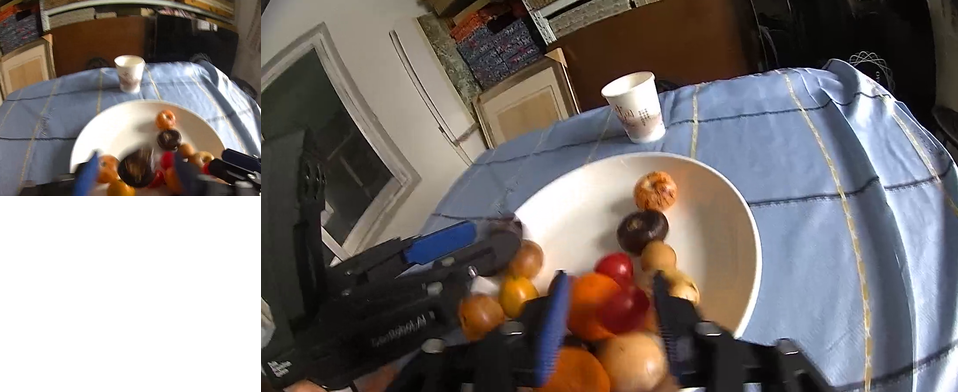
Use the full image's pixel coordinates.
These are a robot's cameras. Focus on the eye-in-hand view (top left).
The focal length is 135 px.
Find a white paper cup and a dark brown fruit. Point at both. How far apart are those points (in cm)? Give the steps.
White paper cup: pixel (129, 73), depth ≈ 31.4 cm
Dark brown fruit: pixel (137, 170), depth ≈ 10.3 cm
Offset across the image ≈ 14.9 cm
Depth offset = 31.4 − 10.3 = 21.1 cm
Distance = √(offset across the image² + depth offset²) = √(14.9² + 21.1²) = 25.8 cm
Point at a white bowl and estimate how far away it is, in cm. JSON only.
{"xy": [128, 126], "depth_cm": 26.2}
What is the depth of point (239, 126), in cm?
27.2
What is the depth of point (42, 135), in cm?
24.9
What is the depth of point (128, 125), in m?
0.263
